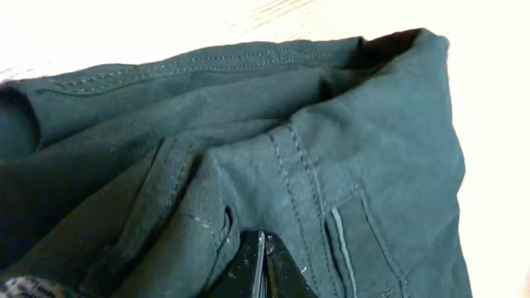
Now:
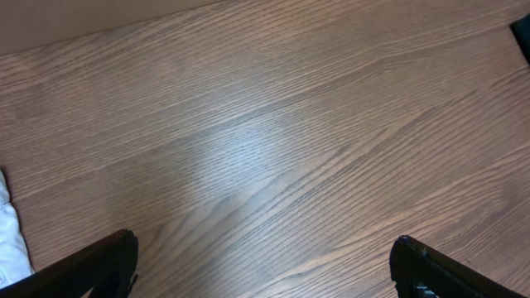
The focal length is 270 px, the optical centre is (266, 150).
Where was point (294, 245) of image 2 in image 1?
out of view
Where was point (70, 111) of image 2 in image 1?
out of view
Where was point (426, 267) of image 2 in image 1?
on the gripper
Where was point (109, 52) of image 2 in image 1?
out of view
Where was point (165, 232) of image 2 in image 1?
out of view
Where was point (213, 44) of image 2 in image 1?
out of view
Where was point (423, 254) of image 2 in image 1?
on the gripper
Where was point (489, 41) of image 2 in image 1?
out of view
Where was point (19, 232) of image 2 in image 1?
out of view
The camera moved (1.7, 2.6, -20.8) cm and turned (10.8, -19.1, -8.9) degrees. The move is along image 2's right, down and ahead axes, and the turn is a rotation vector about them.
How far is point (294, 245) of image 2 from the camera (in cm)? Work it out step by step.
In image 1: out of view, so can't triangulate
Depth by eye ≈ 35.5 cm
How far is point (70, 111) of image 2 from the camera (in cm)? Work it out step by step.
In image 1: out of view, so can't triangulate
Depth by eye ≈ 32.1 cm
